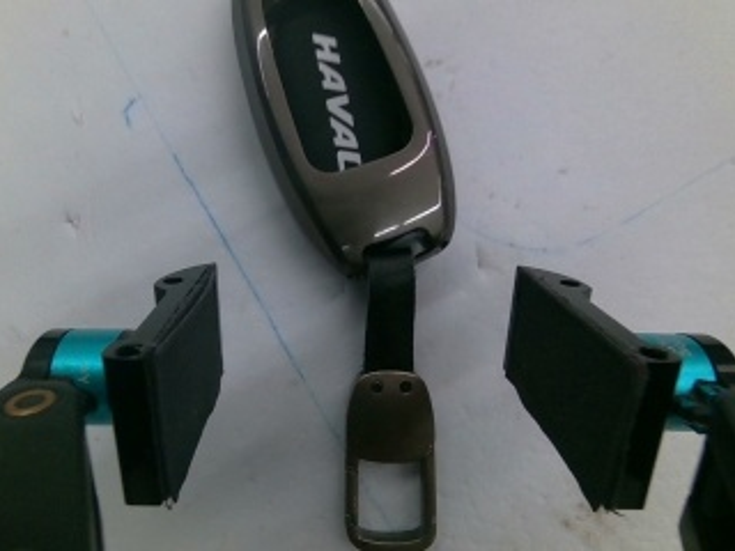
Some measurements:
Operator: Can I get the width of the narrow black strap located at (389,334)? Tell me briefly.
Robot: Around 11 mm, I'd say.
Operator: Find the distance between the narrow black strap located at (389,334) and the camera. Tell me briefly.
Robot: 116 mm, roughly.
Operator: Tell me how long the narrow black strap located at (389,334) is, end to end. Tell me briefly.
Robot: around 28 mm
